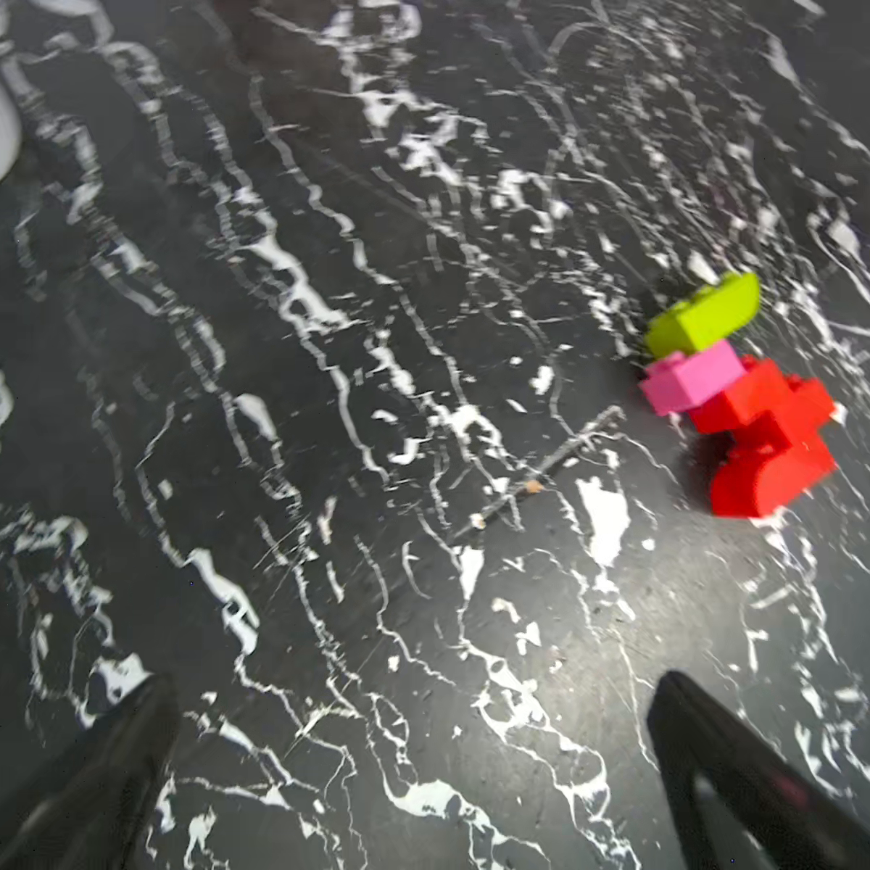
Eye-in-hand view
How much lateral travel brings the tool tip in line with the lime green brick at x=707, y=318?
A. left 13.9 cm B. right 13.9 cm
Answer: B. right 13.9 cm
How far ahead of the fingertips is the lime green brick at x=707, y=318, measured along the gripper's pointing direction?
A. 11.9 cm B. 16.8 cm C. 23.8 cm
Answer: B. 16.8 cm
